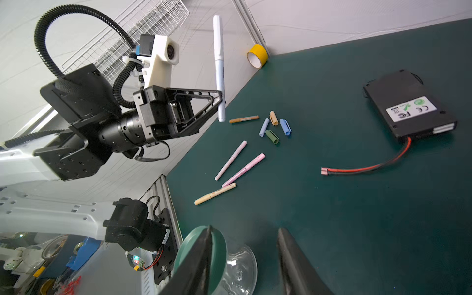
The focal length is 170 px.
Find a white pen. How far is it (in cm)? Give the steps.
Location: (244, 142)
Edge pixels: (215, 179), (246, 141)
Size in pixels = sqrt((246 - 215)**2 + (179 - 141)**2) = 49 px
Physical size ~ 13.8 cm
Distance = focal length * physical size / size in pixels = 170 * 13.8 / 49 = 47.9 cm
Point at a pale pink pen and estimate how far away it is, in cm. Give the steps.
Location: (261, 156)
Edge pixels: (222, 187), (264, 154)
Size in pixels = sqrt((264 - 222)**2 + (187 - 154)**2) = 53 px
Physical size ~ 13.7 cm
Distance = focal length * physical size / size in pixels = 170 * 13.7 / 53 = 43.9 cm
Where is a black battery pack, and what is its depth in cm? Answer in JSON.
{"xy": [417, 117], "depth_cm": 25.1}
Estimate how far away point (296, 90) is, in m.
0.518
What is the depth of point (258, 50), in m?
0.740
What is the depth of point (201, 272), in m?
0.074
